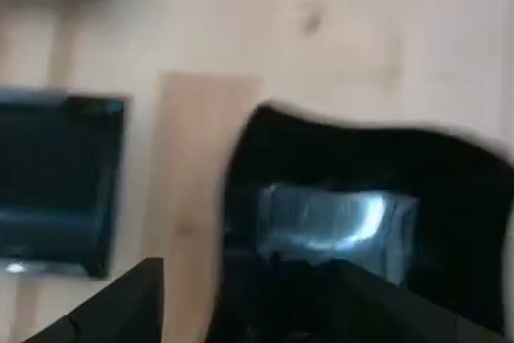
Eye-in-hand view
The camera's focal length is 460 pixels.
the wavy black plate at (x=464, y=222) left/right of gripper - Right.
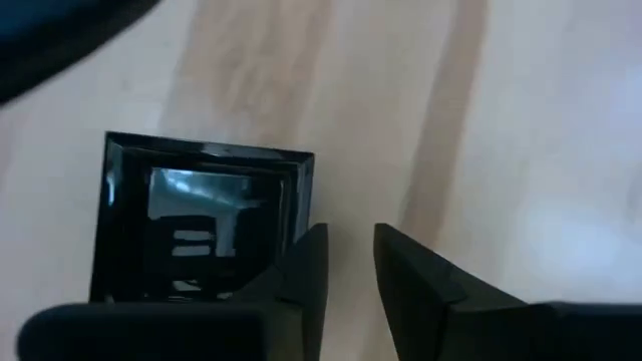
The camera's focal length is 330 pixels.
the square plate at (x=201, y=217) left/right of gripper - Left.
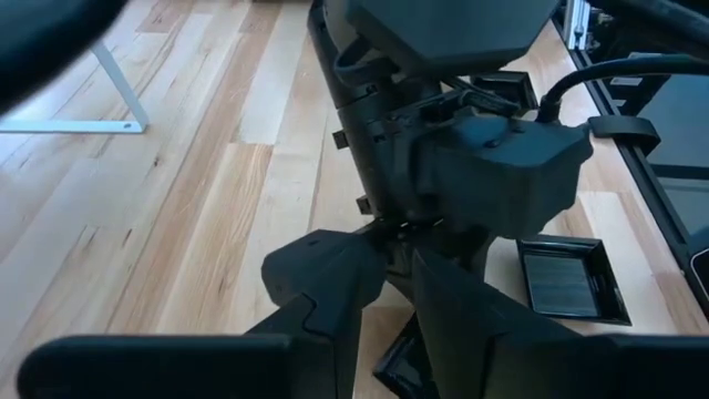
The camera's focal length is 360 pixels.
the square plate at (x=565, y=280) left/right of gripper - Right.
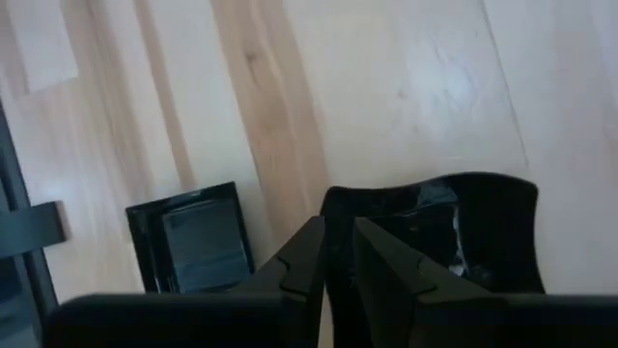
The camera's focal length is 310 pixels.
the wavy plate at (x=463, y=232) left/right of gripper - Right.
